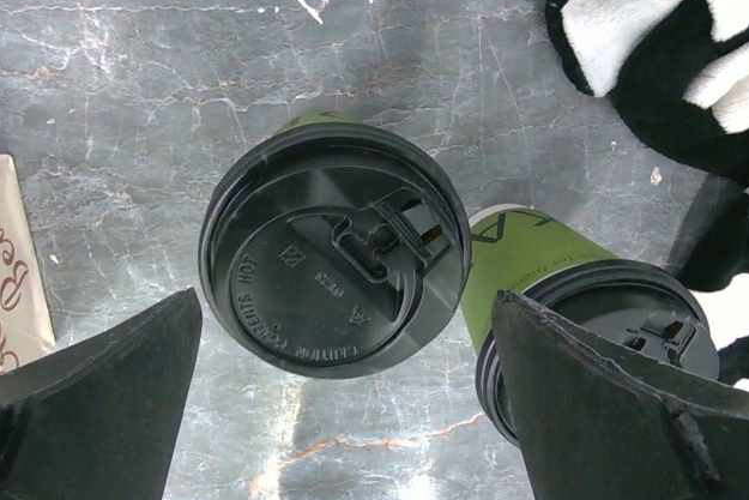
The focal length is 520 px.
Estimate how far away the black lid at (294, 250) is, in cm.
16.0
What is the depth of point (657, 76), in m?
0.238
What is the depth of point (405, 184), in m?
0.148
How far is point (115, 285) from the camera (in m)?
0.287
